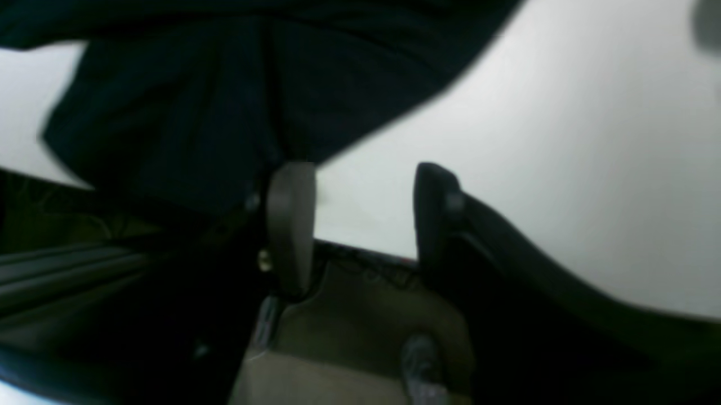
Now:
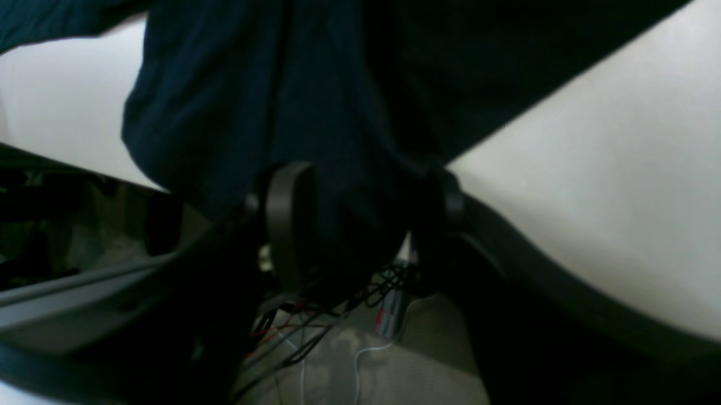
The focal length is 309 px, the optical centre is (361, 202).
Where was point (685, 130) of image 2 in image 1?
[408, 148]
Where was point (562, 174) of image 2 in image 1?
[362, 166]
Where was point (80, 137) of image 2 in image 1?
out of view
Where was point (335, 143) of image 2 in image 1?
[238, 144]
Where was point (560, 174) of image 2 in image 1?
[361, 166]
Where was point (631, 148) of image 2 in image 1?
[389, 155]
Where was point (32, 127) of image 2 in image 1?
out of view
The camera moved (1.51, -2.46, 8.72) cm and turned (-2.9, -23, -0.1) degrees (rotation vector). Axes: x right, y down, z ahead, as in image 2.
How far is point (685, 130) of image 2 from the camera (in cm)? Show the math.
In image 1: (408, 148)
Lens distortion: small
Without the rotation = (408, 148) rotated by (2.9, 23, 0.1) degrees = (553, 122)
Parallax in x = 553 - 685 = -132 px
Pixels from centre = 553 - 361 = 192 px
Depth = (focal length * move right - pixels from centre * move ahead) / parallax = (309 * 1.51 - 192 * 8.72) / (-132) = (466.59 - 1674.24) / (-132) = -1207.65 / (-132) = 9.1 cm
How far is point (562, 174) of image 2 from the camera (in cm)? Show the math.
In image 1: (362, 166)
Lens distortion: small
Without the rotation = (362, 166) rotated by (2.9, 23, 0.1) degrees = (494, 146)
Parallax in x = 494 - 562 = -68 px
Pixels from centre = 494 - 361 = 133 px
Depth = (focal length * move right - pixels from centre * move ahead) / parallax = (309 * 1.51 - 133 * 8.72) / (-68) = (466.59 - 1159.76) / (-68) = -693.17 / (-68) = 10.2 cm
